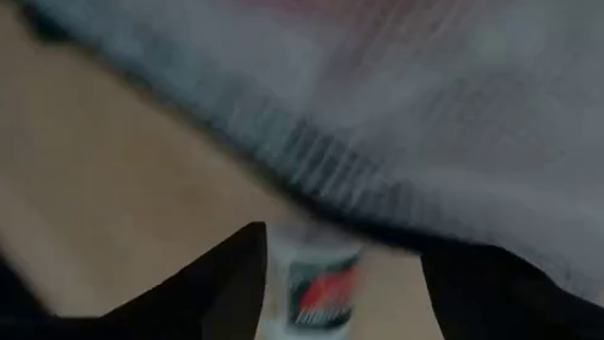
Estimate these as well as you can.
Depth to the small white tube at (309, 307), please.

6 in

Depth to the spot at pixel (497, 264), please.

3 in

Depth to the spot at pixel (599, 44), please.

5 in

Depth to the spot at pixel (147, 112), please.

7 in

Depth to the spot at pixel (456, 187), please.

5 in

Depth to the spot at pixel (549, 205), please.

5 in

